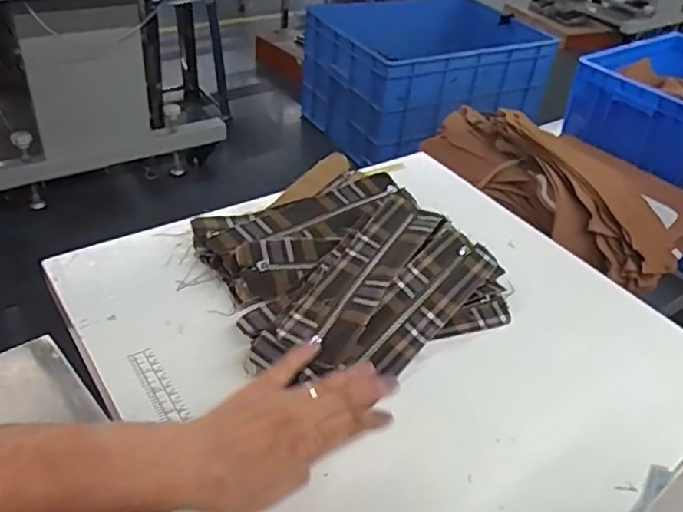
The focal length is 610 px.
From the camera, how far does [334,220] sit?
693 mm

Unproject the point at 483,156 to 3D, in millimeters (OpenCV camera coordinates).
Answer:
(279, -196, 1206)

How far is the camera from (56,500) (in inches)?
14.36

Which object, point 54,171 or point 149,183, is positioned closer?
point 54,171

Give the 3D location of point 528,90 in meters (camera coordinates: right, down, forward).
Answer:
(0.730, -0.647, 2.398)

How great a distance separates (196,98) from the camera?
2.586 m

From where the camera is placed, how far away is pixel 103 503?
374 mm

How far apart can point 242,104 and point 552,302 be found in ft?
7.302

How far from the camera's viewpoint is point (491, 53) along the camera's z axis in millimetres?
2175

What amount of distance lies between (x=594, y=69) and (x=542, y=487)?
121.1 centimetres

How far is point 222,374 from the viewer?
0.542 meters

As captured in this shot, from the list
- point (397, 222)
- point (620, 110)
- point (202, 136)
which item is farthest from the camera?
point (202, 136)

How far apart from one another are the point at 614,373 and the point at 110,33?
1.467 meters

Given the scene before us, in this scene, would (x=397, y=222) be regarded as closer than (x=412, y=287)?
No

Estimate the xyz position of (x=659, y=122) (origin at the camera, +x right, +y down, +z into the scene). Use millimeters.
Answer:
(703, -295, 1352)

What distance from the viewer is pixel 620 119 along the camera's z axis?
143.7 centimetres

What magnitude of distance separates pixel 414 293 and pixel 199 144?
1.624 metres

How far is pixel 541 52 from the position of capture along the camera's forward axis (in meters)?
2.276

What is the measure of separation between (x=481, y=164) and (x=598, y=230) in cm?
27.6

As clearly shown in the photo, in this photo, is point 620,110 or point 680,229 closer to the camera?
point 680,229

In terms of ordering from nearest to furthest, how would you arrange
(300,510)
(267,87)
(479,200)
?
(300,510)
(479,200)
(267,87)

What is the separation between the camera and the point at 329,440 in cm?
43.0

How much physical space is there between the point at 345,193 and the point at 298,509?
0.392 m
